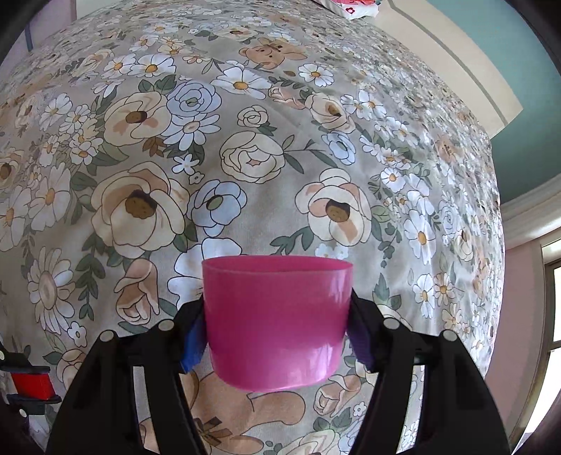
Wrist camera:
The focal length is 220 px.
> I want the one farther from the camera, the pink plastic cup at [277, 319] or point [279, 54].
point [279, 54]
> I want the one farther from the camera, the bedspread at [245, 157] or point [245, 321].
bedspread at [245, 157]
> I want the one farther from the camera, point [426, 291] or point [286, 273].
point [426, 291]
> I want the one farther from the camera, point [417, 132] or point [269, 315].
point [417, 132]
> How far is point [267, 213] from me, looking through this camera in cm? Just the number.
19.2
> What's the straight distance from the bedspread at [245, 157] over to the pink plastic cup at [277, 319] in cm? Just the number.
17.1
